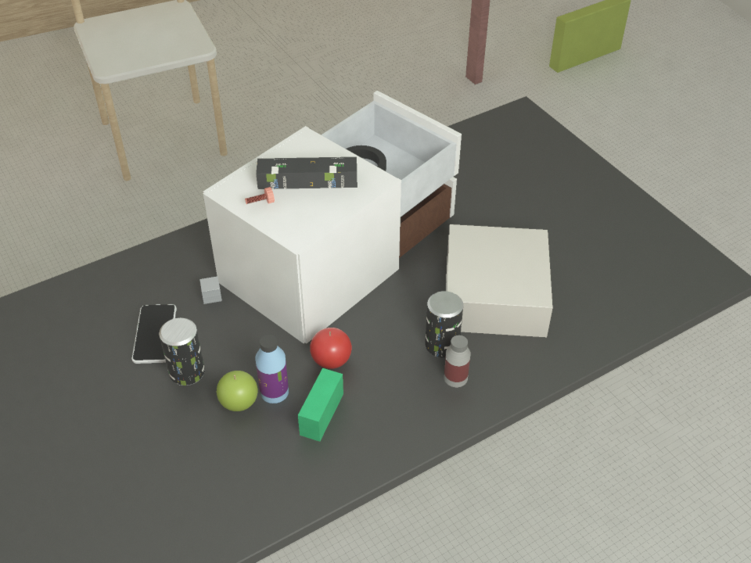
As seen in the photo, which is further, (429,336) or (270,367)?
(429,336)

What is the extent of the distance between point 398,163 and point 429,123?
0.115 metres

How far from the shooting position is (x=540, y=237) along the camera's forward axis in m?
1.907

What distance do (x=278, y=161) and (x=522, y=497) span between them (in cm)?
132.5

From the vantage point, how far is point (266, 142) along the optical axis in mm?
3738

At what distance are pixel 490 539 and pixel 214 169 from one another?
1.814 m

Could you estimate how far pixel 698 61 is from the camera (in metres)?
4.146

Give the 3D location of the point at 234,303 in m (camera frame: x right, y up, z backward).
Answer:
(-0.283, -0.045, -1.895)

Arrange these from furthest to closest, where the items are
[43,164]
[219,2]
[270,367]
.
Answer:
[219,2] → [43,164] → [270,367]

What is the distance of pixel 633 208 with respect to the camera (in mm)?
2098

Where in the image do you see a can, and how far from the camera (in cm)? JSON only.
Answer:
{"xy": [443, 321], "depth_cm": 172.0}

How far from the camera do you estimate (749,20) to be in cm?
437.4

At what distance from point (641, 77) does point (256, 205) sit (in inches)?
109.78

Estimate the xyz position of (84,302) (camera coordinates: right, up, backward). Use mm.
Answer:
(-583, -42, -1898)

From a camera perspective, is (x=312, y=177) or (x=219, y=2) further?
(x=219, y=2)

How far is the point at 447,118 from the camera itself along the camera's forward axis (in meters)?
3.851

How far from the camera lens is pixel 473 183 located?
2.157m

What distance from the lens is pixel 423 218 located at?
6.468 feet
